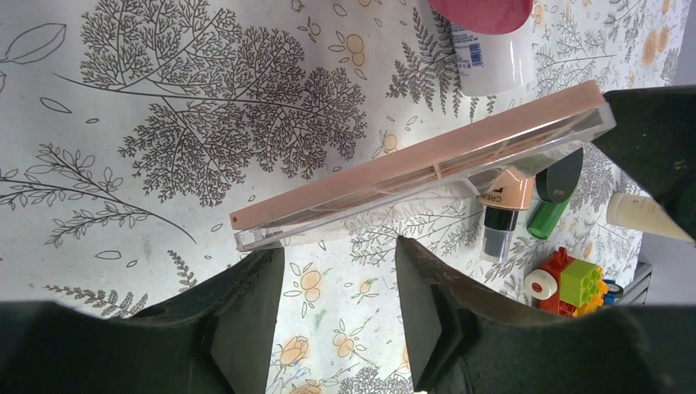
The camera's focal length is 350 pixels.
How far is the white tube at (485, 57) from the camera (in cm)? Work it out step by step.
Actual size ≈ 4.3 cm
Opposite edges: (456, 60), (532, 53)
Apparent size = sqrt((532 - 456)^2 + (60 - 53)^2) = 76 px
Depth = focal length * actual size / apparent size = 350 * 4.3 / 76 = 19.8 cm
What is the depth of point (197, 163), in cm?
15.6
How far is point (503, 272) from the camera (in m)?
0.326
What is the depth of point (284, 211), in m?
0.102
